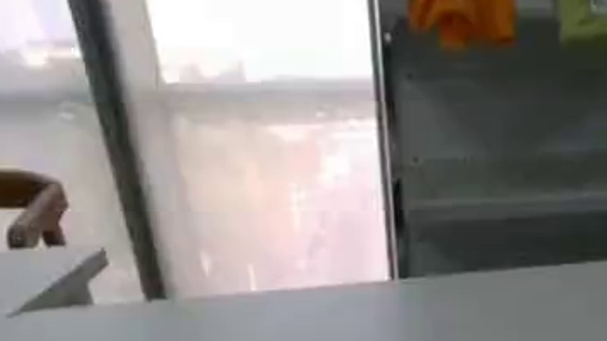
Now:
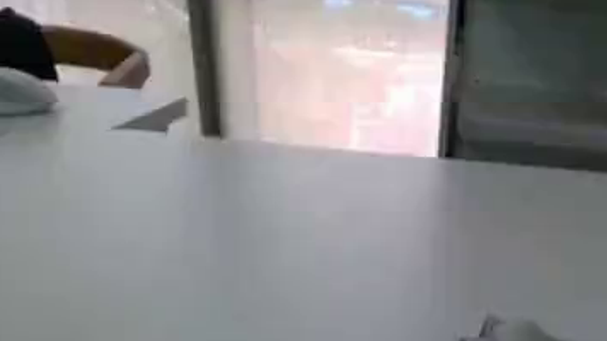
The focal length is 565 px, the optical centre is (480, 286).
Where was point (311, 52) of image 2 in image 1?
[239, 154]
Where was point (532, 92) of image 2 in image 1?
[473, 162]
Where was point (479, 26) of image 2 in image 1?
[408, 105]
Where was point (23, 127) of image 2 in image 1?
out of view
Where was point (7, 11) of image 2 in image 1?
out of view
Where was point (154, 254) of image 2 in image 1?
out of view
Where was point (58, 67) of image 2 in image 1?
out of view
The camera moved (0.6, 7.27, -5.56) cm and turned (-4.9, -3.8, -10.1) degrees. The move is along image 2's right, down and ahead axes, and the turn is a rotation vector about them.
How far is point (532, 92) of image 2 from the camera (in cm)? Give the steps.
Same point in image 1: (473, 162)
Lens distortion: small
Corrected for the turn = (473, 162) rotated by (4.9, 3.8, 10.1) degrees = (537, 114)
Disparity in y = 114 - 92 = 22 px
Pixels from centre = 114 - 286 = -172 px
Depth = (focal length * move down - pixels from centre * move ahead) / disparity = (565 * 7.27 - (-172) * (-5.56)) / 22 = (4107.55 - 956.32) / 22 = 3151.23 / 22 = 143.2 cm
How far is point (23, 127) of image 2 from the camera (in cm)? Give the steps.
Same point in image 1: out of view, so can't triangulate
Depth by eye ≈ 54.6 cm
